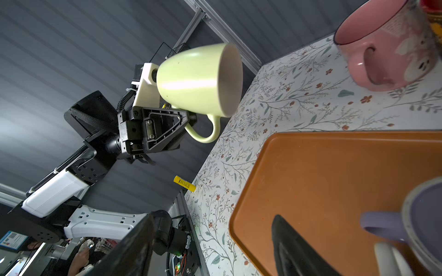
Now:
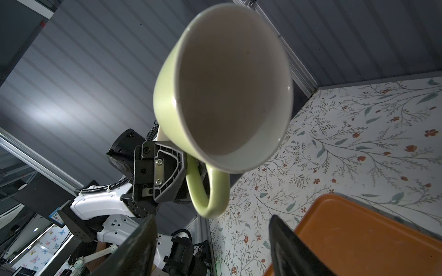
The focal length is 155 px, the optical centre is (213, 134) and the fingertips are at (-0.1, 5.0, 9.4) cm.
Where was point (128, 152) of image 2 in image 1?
[97, 111]
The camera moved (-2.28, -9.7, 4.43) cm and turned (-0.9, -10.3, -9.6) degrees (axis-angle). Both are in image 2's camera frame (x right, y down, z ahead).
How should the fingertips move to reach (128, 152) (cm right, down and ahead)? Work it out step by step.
In image 1: (97, 111)
Lens distortion: small
Without the rotation = (97, 111) rotated by (0.9, 10.3, 9.6) degrees = (140, 96)
Parallax in y = 96 - 152 = -56 px
Pixels from centre = 96 - 134 = -38 px
Depth = (focal length · move down - pixels from centre · move ahead) / parallax = (155 · (-9.7) - (-38) · 4.43) / (-56) = (-1503.5 - (-168.34)) / (-56) = -1335.16 / (-56) = 23.8 cm
Right of the camera ≈ -12.9 cm
Down from the camera ≈ 2.6 cm
From the fingertips = (right, down, depth) - fingertips = (-12.9, 2.6, 23.8) - (-0.1, 5.0, 9.4) = (-12.8, -2.4, 14.4) cm
Between the fingers? no
